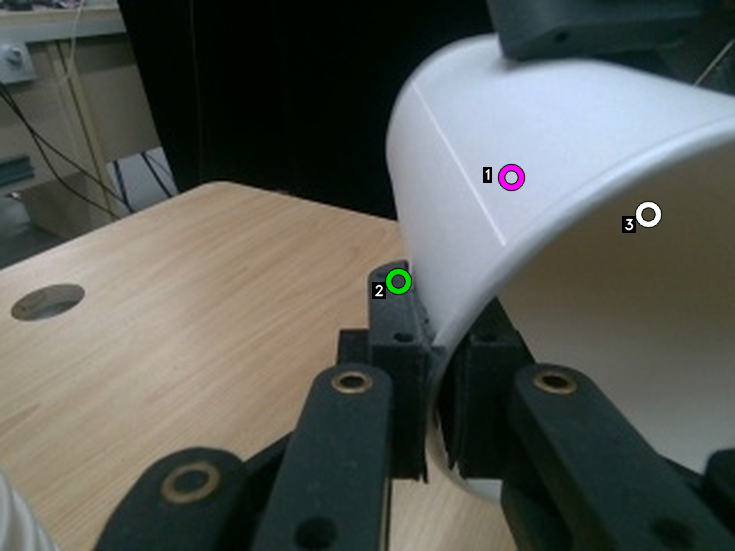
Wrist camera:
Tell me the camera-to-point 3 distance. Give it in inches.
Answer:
About 6.3 inches.
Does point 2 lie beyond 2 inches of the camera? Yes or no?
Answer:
Yes.
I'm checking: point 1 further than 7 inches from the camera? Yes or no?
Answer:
No.
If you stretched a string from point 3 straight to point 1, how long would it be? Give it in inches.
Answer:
About 4.0 inches.
